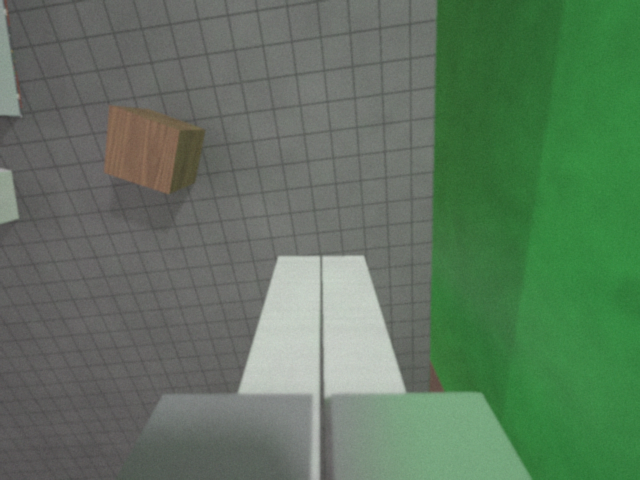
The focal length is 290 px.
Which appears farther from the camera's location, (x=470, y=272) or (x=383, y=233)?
(x=470, y=272)

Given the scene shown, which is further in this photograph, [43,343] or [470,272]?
[470,272]

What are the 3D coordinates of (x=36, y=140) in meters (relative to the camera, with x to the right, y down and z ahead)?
(-0.231, -0.081, 0.237)

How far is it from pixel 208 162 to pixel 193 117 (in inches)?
1.38

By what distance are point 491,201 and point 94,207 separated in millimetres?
489

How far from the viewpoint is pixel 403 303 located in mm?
288

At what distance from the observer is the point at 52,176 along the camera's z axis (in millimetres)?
247

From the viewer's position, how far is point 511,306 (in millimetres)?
410

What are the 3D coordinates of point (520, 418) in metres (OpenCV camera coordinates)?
(0.289, 0.258, 0.418)

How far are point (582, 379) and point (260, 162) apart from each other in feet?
1.264

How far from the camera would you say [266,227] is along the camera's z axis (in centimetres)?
26.1

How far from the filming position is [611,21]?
0.230 meters

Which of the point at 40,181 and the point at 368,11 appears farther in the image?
the point at 40,181

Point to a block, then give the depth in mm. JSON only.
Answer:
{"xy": [152, 149], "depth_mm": 194}

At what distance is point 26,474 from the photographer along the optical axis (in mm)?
396

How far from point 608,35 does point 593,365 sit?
0.293m

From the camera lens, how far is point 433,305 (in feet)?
2.516

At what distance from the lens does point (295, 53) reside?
0.212m
